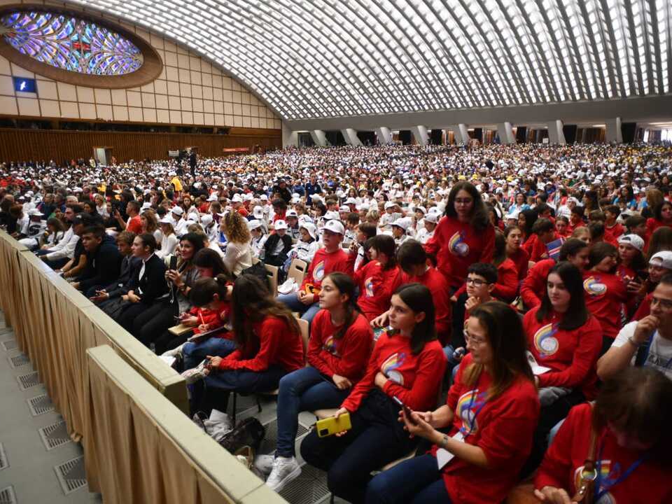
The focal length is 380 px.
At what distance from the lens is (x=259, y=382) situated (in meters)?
3.24

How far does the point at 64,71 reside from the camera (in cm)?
3419

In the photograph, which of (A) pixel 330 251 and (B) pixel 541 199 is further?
(B) pixel 541 199

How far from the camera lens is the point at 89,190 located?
14.2 m

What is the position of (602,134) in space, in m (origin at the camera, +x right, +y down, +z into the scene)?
(33.05, -14.55, 47.79)

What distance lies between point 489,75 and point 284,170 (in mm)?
23907

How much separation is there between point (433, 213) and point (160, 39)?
153 ft

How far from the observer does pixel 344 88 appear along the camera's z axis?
4798cm

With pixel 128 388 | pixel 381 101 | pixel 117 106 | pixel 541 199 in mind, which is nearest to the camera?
pixel 128 388

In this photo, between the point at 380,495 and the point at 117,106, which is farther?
the point at 117,106

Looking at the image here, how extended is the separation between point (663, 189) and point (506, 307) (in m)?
12.6

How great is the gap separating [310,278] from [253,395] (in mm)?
1630

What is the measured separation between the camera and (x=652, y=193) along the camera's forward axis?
7.40 metres

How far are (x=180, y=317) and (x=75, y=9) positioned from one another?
4496cm

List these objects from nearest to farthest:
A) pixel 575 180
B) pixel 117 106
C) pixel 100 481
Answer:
pixel 100 481 → pixel 575 180 → pixel 117 106

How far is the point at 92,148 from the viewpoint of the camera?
36327 millimetres

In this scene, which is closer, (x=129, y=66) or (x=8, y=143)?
(x=8, y=143)

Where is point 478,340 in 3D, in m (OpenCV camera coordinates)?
(0.75, 0.46, 2.01)

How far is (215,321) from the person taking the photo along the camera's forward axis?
154 inches

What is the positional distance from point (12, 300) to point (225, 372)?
378 cm

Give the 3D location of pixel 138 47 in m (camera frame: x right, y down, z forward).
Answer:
(-20.97, -21.77, 40.56)

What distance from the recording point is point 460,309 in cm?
404

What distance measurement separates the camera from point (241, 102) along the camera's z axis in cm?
5066
